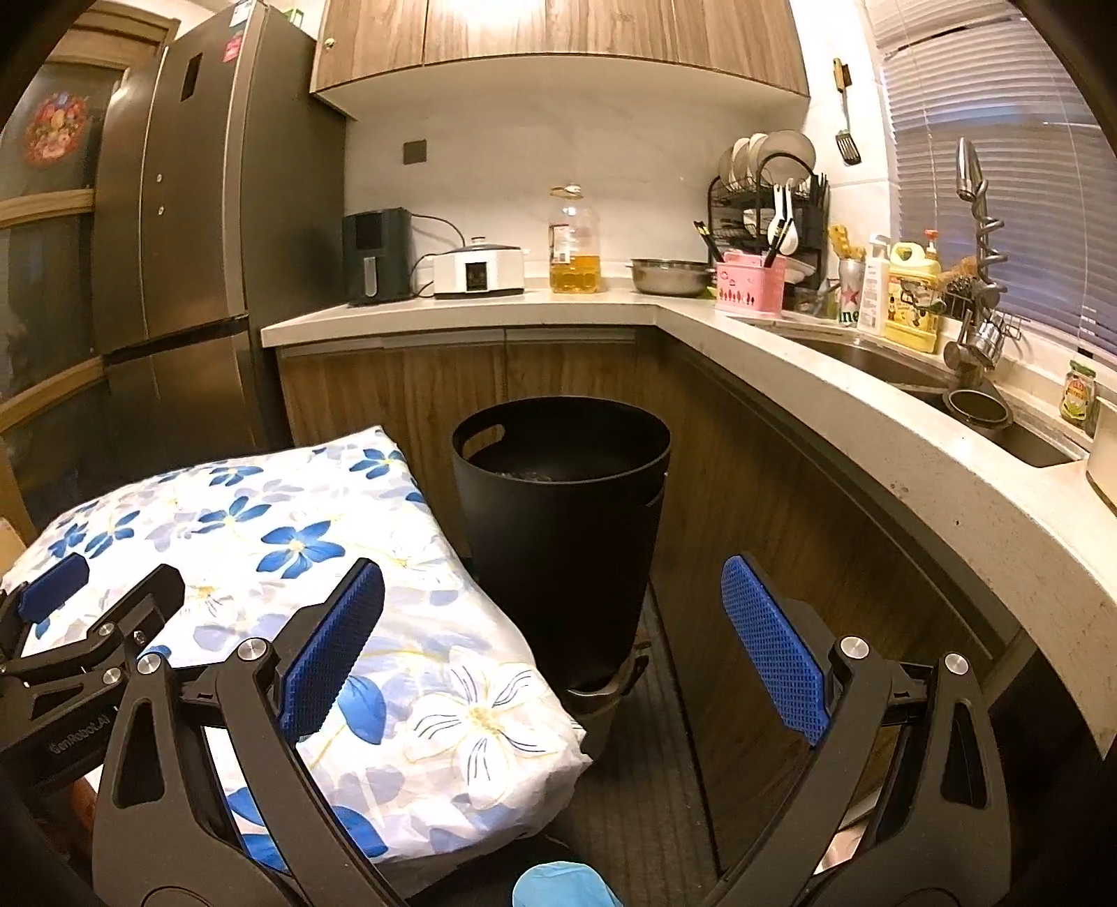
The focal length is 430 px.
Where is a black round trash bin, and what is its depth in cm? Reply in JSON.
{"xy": [559, 531], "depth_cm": 35.2}
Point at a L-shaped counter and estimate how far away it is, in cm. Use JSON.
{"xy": [873, 419], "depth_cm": 24.1}
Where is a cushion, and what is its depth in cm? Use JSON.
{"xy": [294, 552], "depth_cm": 34.6}
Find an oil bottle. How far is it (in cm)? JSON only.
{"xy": [574, 241], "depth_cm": 115.3}
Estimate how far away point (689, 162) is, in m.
1.230
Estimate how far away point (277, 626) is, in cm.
26.1
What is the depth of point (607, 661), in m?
0.472
